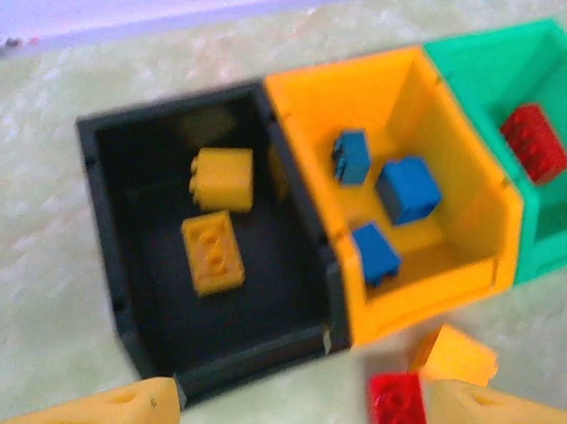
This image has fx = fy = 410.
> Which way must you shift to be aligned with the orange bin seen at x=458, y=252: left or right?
Right.
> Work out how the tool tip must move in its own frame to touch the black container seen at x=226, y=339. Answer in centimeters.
5.2 centimeters to the left, 11.6 centimeters down and 13.9 centimeters forward.
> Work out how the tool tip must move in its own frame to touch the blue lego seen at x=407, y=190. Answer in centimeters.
7.4 centimeters to the right, 3.5 centimeters down and 21.0 centimeters forward.
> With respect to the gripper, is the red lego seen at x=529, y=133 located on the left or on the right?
Right.
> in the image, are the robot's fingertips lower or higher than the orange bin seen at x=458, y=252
Lower.
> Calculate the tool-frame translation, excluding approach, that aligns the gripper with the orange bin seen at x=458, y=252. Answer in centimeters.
11.7 centimeters to the right and 8.1 centimeters down.
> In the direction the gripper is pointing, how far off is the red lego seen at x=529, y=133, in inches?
10.7 inches.
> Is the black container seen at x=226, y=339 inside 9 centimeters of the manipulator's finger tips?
No.
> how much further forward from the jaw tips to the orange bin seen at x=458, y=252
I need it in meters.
0.201 meters.
